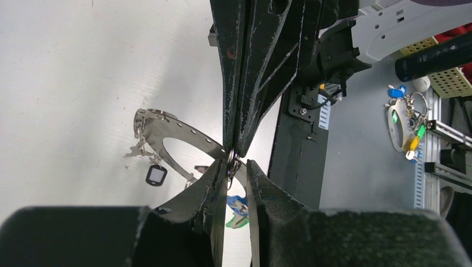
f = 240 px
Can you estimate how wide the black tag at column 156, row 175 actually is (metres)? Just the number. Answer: 0.026
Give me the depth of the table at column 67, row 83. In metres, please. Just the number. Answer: 0.324
